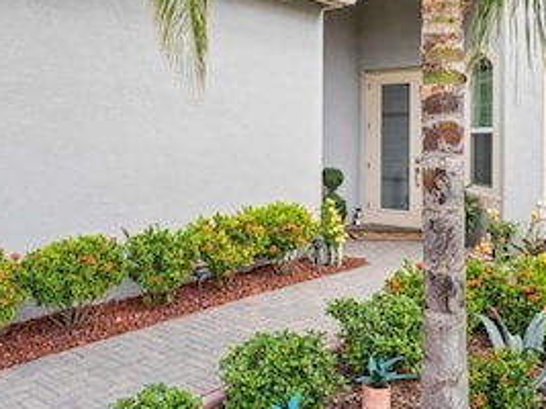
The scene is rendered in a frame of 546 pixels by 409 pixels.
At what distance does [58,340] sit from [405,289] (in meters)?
3.12

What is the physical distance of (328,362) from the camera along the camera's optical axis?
397cm

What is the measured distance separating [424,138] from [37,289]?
11.8 feet

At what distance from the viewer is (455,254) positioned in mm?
3076

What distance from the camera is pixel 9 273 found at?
4812 mm

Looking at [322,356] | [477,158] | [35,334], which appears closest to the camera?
[322,356]

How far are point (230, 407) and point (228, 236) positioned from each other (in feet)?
11.2

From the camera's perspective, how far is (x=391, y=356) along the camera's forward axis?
4372mm

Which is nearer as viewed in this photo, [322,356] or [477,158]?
[322,356]

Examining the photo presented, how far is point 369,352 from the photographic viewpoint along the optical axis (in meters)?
4.38

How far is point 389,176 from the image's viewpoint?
11852mm

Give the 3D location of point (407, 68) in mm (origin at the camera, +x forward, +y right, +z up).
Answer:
(11223, 2581, 2662)

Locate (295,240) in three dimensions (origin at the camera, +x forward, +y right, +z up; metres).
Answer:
(7.88, 0.28, -0.43)

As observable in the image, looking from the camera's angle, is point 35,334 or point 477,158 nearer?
point 35,334

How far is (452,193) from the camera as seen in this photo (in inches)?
119

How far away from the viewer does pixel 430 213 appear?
10.1 ft

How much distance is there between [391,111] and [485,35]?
7.75 m

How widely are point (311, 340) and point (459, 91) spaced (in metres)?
1.94

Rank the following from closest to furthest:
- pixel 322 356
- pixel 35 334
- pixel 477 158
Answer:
pixel 322 356, pixel 35 334, pixel 477 158

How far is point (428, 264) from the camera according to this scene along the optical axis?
3.12 meters

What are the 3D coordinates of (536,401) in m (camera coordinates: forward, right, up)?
(3.79, 1.56, -1.15)

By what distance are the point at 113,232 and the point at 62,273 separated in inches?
44.5
